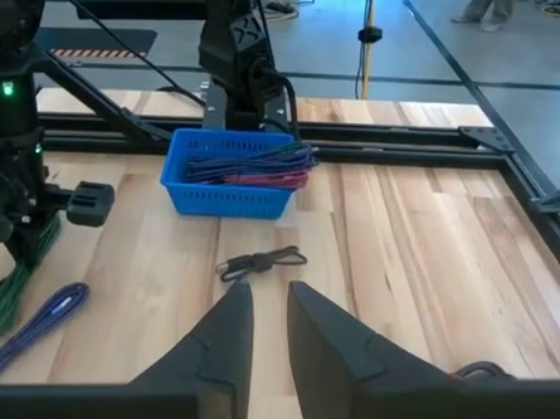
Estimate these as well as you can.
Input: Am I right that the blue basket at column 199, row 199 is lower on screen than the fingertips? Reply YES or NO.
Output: NO.
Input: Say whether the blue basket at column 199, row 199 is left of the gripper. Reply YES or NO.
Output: YES.
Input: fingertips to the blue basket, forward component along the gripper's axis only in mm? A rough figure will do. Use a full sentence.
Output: The remaining forward travel before the fingers are even with the blue basket is 359 millimetres.
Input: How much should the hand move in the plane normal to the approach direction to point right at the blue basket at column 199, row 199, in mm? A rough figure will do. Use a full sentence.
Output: The in-plane displacement from the gripper axis to the blue basket at column 199, row 199 amounts to 51 millimetres to the left and 77 millimetres down.
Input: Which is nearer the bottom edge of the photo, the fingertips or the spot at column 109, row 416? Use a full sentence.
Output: The spot at column 109, row 416 is closer to the bottom edge than the fingertips.
